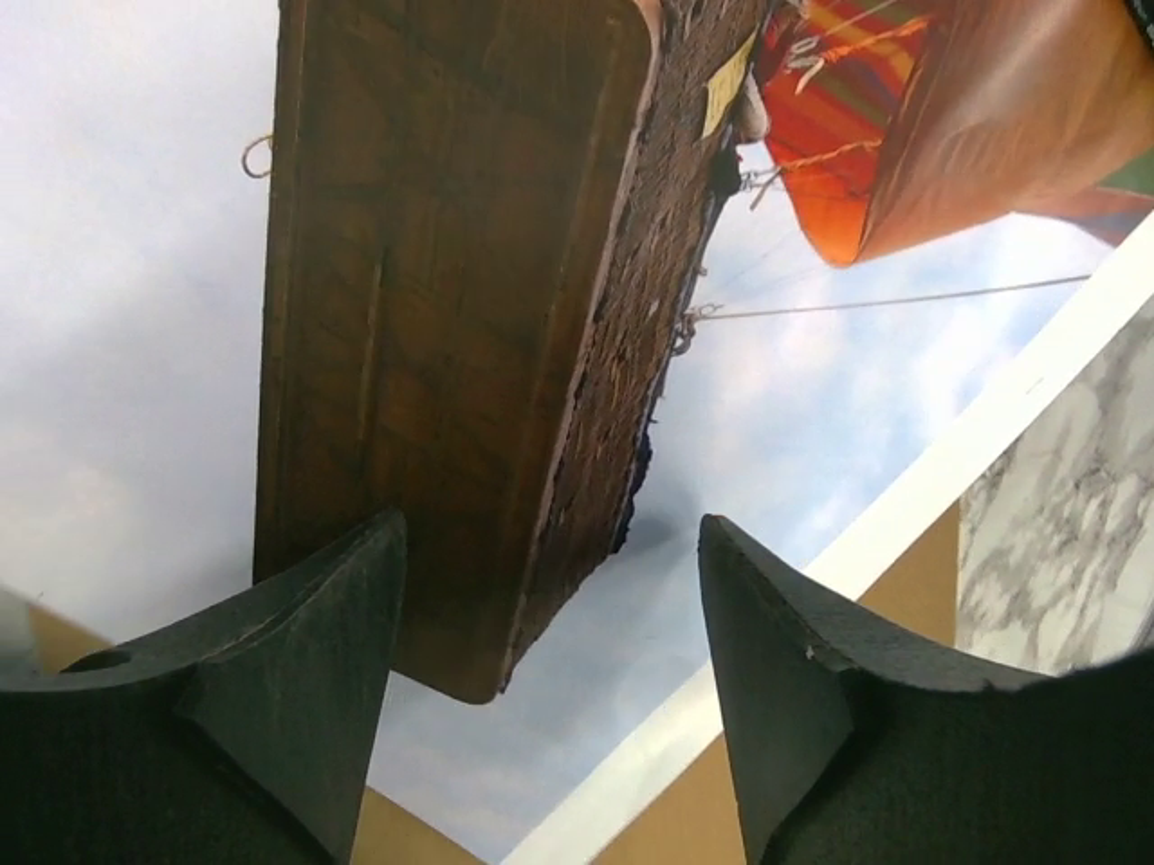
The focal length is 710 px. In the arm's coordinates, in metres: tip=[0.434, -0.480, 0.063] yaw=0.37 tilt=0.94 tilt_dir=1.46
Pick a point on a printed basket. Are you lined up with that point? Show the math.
Printed basket: pixel (453, 307)
Spot straight below the gripper: (481, 507)
Offset right in the picture ≈ -0.028 m
Offset up in the picture ≈ 0.043 m
Picture right, in the arm's axes = (cos(yaw), sin(yaw)) = (cos(0.37), sin(0.37)) = (0.932, 0.362)
Picture up, in the arm's axes = (-sin(yaw), cos(yaw)) = (-0.362, 0.932)
Move = offset right × picture right + offset up × picture up = -0.028 × (0.932, 0.362) + 0.043 × (-0.362, 0.932) = (-0.042, 0.030) m
Target = tip + move = (0.434, -0.480) + (-0.042, 0.030) = (0.392, -0.450) m
Distance to move = √((-0.042)² + 0.030²) = 0.052 m
Lined up (within 0.02 m)? 0.052 ≥ 0.02, so no
